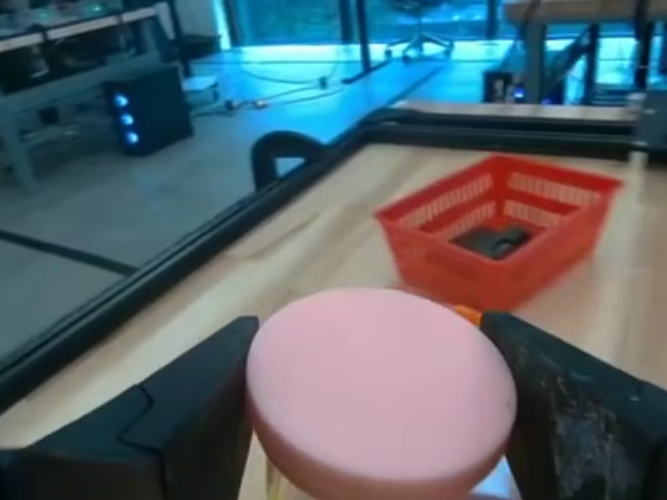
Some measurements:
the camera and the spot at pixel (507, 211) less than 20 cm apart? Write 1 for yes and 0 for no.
0
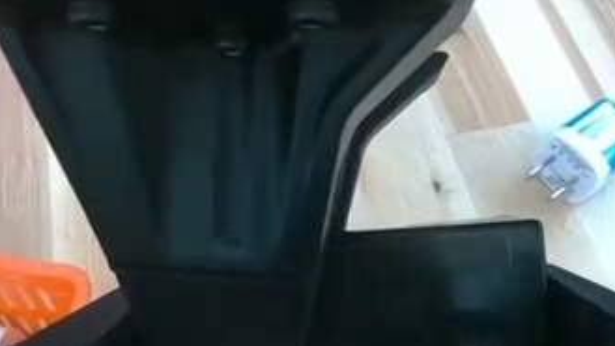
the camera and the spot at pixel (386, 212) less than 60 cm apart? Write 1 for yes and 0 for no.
1
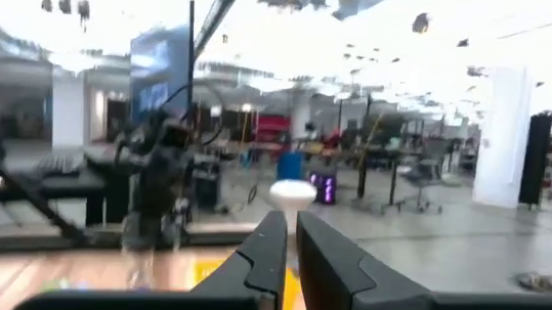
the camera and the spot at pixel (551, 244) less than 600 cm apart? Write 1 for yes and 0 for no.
1
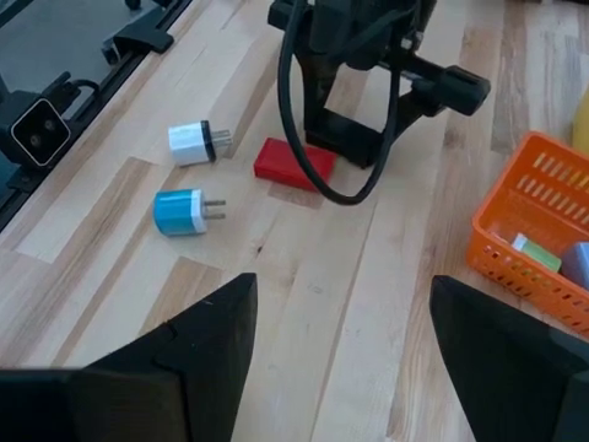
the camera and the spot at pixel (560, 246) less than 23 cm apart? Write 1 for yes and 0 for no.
0
